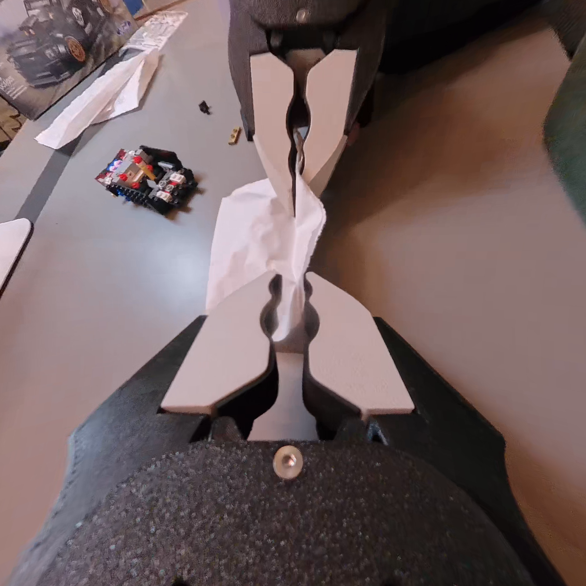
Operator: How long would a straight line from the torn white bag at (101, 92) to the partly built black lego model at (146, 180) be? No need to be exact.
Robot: 214 mm
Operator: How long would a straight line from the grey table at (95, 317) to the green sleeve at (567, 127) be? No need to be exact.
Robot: 380 mm
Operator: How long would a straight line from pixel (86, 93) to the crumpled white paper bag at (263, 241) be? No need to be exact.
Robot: 498 mm
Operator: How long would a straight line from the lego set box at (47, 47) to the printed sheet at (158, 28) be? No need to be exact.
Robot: 181 mm
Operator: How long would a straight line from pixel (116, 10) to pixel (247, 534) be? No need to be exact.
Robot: 731 mm
